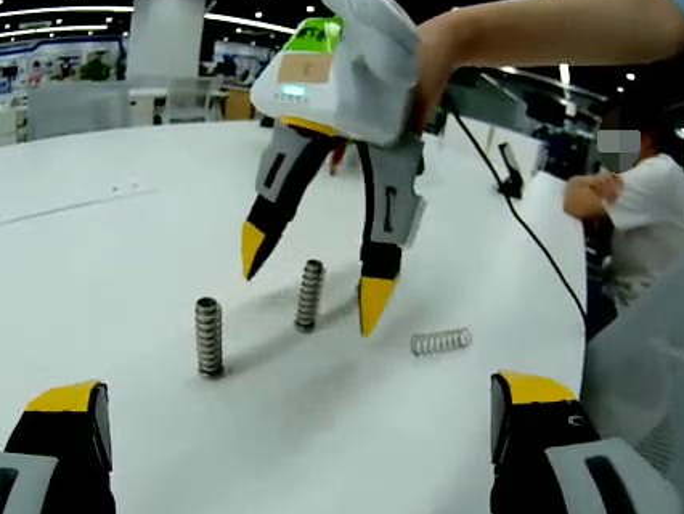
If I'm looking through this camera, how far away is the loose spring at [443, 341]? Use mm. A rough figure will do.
266 millimeters, roughly.

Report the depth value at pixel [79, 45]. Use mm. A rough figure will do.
It's about 3860 millimeters away.

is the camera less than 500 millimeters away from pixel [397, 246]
yep

